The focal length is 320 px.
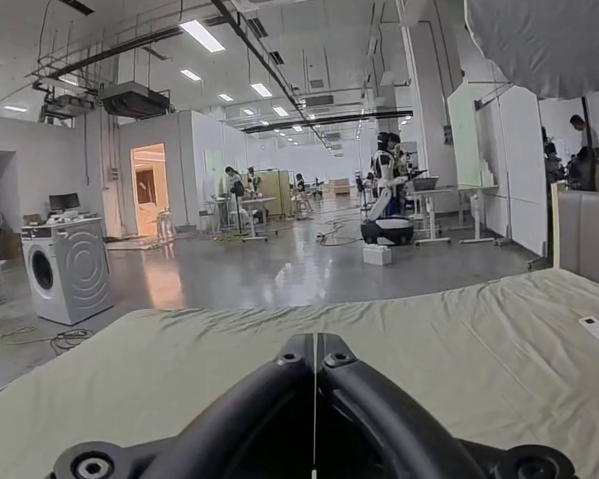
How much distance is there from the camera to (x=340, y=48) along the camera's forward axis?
752.9cm

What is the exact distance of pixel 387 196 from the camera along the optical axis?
13.769ft

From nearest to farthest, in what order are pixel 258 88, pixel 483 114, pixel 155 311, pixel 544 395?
pixel 544 395
pixel 155 311
pixel 483 114
pixel 258 88

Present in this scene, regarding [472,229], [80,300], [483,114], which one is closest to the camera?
[80,300]

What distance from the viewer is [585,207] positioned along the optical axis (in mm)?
911

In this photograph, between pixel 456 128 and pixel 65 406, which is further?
pixel 456 128

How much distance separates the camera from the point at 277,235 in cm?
618.6

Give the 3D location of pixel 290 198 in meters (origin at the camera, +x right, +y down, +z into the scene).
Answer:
(-0.209, -0.961, 7.539)

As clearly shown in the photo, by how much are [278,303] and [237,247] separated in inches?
113.63

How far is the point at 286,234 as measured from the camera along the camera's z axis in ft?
19.958

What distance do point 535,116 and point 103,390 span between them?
341.7cm

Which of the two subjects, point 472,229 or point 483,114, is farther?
point 472,229

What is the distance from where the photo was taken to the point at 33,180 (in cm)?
533.9

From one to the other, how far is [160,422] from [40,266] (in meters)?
2.456

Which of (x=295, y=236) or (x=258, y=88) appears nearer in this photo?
(x=295, y=236)

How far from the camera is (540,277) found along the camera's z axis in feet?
3.597

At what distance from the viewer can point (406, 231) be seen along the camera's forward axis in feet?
13.511

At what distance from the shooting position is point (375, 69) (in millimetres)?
7048

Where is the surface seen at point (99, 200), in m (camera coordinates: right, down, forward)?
(-4.775, -0.782, 6.706)

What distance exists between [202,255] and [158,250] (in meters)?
1.196

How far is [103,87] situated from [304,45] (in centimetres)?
522.5

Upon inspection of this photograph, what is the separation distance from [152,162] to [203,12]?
3.868 m

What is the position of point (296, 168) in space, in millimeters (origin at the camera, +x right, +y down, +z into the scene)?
(-67, -1709, 7638)
